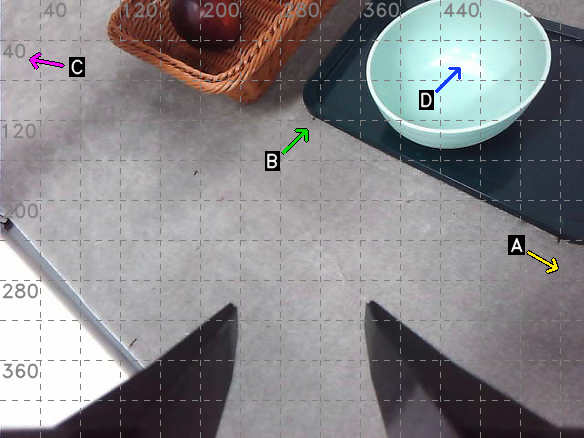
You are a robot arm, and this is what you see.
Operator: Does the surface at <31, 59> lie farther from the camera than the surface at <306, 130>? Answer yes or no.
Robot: yes
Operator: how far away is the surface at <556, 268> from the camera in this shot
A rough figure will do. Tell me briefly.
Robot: The camera is 11 in from the surface at <556, 268>.
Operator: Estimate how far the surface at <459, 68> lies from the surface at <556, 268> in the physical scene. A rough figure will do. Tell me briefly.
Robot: Somewhere around 7 in.
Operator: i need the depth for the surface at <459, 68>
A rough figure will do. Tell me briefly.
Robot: It's about 13 in away.
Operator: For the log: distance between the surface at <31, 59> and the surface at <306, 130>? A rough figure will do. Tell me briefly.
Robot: About 16 in.
